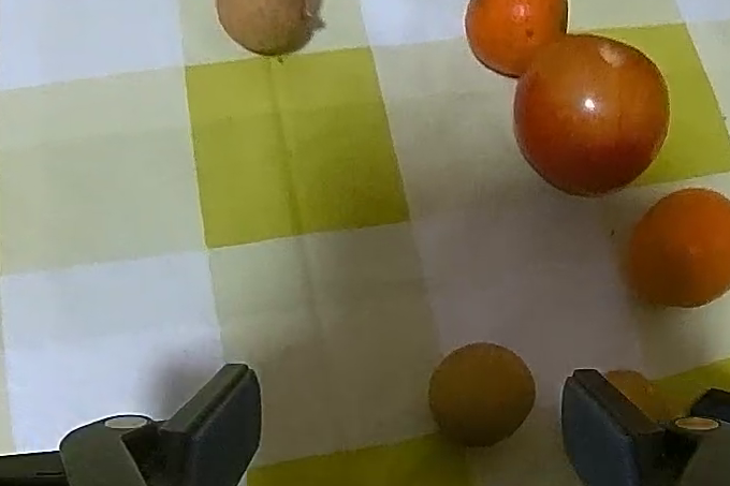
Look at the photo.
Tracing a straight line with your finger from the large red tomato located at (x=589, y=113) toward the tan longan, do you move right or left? left
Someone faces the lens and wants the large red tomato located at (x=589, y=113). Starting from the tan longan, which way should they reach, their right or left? left
